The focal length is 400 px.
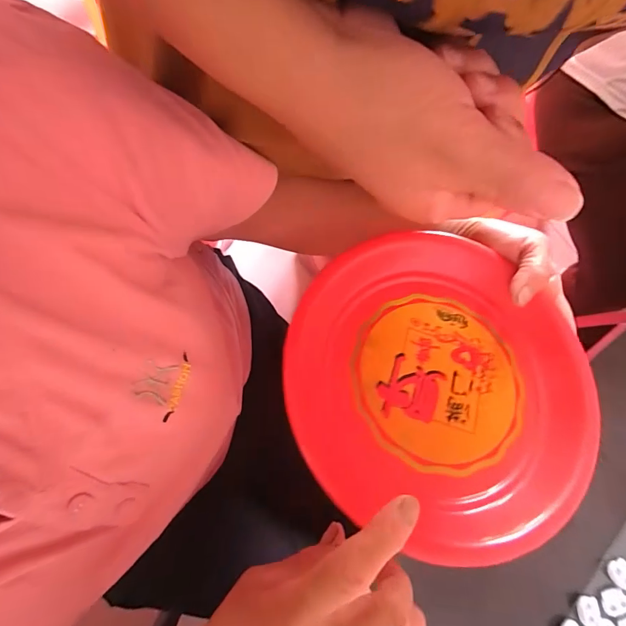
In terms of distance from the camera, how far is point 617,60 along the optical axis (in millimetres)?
583

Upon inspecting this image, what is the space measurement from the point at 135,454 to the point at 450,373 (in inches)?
9.07

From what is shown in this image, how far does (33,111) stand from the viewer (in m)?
0.16

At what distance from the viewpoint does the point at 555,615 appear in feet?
1.12

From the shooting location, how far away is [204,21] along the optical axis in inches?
5.22

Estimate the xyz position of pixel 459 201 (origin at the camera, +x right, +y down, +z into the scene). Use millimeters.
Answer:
(61, -47, 168)

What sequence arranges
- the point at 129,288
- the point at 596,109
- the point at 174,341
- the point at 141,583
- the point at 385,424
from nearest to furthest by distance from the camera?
1. the point at 129,288
2. the point at 174,341
3. the point at 385,424
4. the point at 141,583
5. the point at 596,109

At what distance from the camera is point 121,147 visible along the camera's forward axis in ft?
0.62

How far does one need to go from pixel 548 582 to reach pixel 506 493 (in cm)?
15.1

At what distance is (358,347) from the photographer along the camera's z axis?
0.30m

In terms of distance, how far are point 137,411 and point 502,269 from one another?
0.29 m

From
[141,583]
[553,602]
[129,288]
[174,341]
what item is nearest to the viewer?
[129,288]

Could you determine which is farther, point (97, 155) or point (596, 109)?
point (596, 109)

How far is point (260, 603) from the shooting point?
0.661ft

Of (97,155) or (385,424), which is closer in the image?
(97,155)

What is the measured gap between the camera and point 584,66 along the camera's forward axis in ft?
1.97

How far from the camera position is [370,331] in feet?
1.02

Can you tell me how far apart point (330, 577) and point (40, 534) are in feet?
0.55

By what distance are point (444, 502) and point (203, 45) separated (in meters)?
0.29

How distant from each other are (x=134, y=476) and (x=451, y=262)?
0.947ft

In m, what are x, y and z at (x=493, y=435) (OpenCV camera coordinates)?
(0.134, 0.091, 0.297)

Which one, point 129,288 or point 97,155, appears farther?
point 129,288

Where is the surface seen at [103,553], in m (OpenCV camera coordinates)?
(-0.144, 0.165, 0.275)
